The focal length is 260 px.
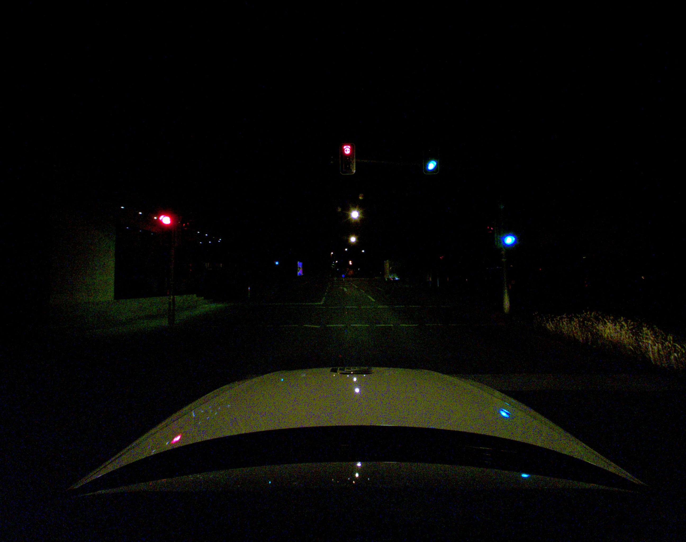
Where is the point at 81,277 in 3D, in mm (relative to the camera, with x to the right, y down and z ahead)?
(-6699, 189, 6451)

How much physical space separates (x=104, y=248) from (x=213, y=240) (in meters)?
4.69

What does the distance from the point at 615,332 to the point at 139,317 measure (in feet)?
40.5

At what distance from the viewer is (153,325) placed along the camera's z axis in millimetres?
7313

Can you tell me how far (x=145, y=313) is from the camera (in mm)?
8372

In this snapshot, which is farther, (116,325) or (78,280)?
(116,325)

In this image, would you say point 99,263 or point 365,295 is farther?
point 365,295

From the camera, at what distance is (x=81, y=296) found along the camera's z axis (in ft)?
21.1

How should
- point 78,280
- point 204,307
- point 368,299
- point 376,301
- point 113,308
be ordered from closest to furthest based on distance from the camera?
point 78,280 < point 113,308 < point 204,307 < point 376,301 < point 368,299

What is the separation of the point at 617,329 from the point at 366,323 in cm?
536

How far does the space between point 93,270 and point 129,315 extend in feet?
5.68

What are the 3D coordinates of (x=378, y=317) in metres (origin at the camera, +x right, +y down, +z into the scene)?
(1.04, 1.59, 8.63)

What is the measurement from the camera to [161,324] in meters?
7.48

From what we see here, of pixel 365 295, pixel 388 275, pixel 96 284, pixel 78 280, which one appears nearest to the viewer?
pixel 78 280

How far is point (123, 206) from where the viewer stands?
6.64 metres

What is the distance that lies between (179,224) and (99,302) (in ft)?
9.41

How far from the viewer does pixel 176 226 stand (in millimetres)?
7874

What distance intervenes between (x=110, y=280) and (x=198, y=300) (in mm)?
4207

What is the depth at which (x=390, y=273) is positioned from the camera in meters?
31.6

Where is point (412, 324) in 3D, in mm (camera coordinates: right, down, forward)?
(1886, 1571, 7456)

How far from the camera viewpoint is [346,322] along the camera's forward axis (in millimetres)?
7858

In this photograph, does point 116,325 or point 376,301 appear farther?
point 376,301

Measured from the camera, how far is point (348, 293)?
60.3 feet
